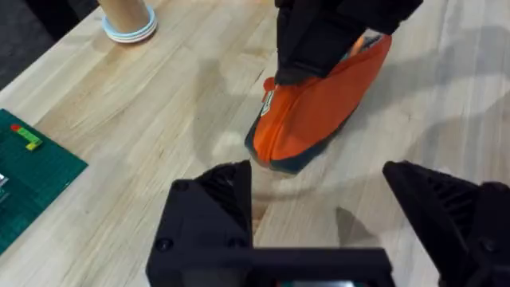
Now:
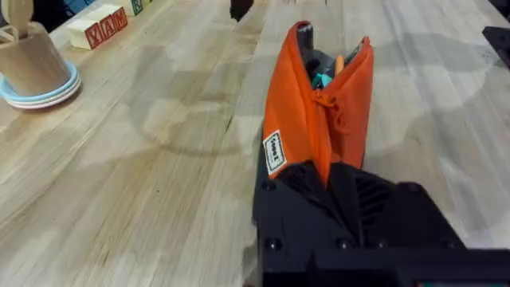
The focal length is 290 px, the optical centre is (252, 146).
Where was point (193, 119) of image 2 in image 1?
[233, 68]
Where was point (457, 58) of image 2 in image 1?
[498, 43]
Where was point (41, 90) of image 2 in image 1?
[130, 29]
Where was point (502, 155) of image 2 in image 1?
[479, 143]
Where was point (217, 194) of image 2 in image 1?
[237, 128]
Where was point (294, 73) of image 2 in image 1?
hidden
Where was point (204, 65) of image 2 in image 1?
[252, 20]
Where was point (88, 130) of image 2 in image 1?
[159, 65]
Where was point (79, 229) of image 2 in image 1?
[147, 133]
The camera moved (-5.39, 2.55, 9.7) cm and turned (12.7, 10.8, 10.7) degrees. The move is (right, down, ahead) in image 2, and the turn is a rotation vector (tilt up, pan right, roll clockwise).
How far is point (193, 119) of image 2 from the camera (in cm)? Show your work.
In image 1: (233, 68)
Lens distortion: small
Corrected for the turn = (233, 68) rotated by (-12.7, -10.8, -10.7) degrees = (170, 142)
Parallax in x = 170 - 193 = -23 px
Pixels from centre = 170 - 252 = -82 px
Depth = (focal length · move right - pixels from centre · move ahead) / parallax = (290 · (-5.39) - (-82) · 9.7) / (-23) = (-1563.1 - (-795.4)) / (-23) = -767.7 / (-23) = 33.4 cm
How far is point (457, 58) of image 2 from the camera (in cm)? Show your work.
In image 1: (498, 43)
Lens distortion: small
Corrected for the turn = (498, 43) rotated by (-12.7, -10.8, -10.7) degrees = (392, 87)
Parallax in x = 392 - 457 = -65 px
Pixels from centre = 392 - 252 = 140 px
Depth = (focal length · move right - pixels from centre · move ahead) / parallax = (290 · (-5.39) - 140 · 9.7) / (-65) = (-1563.1 - 1358) / (-65) = -2921.1 / (-65) = 44.9 cm
